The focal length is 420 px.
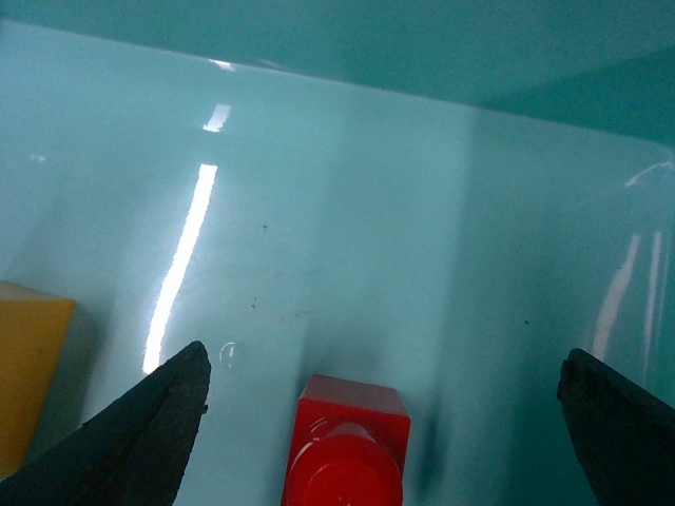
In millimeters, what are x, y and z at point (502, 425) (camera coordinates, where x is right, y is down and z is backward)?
(54, 55, -143)

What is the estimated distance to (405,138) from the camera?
153 mm

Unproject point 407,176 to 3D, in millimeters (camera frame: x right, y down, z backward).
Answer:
(24, -31, -153)

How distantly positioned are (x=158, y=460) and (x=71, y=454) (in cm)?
1.6

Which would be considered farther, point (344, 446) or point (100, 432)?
point (344, 446)

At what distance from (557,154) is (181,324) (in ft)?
0.482

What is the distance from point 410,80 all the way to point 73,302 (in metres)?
0.140

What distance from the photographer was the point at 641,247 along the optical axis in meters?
0.149

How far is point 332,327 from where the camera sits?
148mm

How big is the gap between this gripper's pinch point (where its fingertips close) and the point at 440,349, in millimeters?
52

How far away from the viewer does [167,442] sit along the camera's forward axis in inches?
3.17

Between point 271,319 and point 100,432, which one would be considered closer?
point 100,432

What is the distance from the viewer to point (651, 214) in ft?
0.491

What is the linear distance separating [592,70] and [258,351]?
13.4 cm

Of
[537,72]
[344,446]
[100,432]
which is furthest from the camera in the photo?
[537,72]

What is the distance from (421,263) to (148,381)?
9.6 cm

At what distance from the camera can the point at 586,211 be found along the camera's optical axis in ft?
0.493

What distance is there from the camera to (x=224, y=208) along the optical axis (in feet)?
0.503

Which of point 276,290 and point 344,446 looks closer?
point 344,446

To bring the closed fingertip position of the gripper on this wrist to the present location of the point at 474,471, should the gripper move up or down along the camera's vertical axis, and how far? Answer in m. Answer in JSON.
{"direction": "down", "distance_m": 0.047}

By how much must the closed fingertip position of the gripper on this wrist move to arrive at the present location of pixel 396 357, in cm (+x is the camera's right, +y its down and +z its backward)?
(1.0, 1.0, -4.5)

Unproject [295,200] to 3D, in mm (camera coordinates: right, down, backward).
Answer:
(-17, -23, -153)

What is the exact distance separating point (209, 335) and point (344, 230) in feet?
0.197

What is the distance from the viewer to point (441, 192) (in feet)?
0.498

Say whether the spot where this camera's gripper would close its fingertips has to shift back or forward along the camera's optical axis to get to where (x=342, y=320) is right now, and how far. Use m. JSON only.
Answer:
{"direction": "forward", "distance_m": 0.047}

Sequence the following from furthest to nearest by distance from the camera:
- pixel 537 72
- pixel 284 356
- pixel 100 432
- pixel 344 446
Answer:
pixel 284 356, pixel 537 72, pixel 344 446, pixel 100 432

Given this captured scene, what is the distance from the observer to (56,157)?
0.515ft
